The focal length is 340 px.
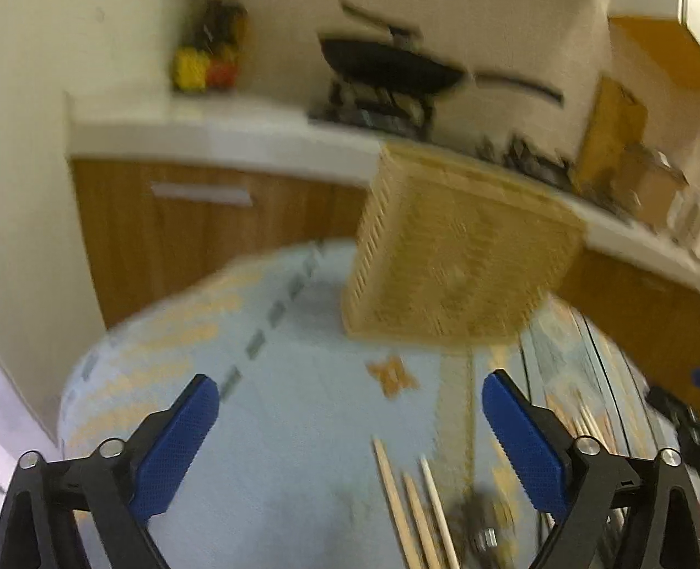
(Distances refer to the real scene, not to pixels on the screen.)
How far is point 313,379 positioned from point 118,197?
0.394m

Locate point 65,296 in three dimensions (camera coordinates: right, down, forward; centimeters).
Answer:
(-44.2, 1.9, 39.0)

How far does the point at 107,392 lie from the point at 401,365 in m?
0.222

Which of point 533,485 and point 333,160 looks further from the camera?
point 333,160

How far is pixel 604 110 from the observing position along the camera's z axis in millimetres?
843

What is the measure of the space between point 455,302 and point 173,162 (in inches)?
14.68

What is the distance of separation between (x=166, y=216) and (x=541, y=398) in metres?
0.503

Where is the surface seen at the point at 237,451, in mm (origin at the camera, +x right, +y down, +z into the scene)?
(-67, 99, 176)

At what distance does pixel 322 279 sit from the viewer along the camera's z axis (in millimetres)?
333

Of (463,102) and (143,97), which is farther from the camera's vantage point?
(463,102)

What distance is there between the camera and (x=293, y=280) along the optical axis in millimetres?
320

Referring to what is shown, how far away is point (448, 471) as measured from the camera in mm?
194

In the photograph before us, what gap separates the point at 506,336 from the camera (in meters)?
0.299

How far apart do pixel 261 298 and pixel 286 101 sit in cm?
60.5

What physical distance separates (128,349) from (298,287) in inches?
6.41

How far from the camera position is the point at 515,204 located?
0.208 m

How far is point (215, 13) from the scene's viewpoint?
537 mm

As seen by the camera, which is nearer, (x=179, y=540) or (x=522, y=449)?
(x=522, y=449)

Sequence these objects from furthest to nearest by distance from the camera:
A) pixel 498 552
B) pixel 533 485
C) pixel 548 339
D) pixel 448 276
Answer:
1. pixel 548 339
2. pixel 448 276
3. pixel 498 552
4. pixel 533 485

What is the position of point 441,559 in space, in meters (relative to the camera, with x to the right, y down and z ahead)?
(0.052, 0.159, 0.142)

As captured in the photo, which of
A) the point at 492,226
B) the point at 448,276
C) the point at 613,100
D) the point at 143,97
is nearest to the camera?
the point at 492,226

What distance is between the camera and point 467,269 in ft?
0.785

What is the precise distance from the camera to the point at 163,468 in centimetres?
6.7
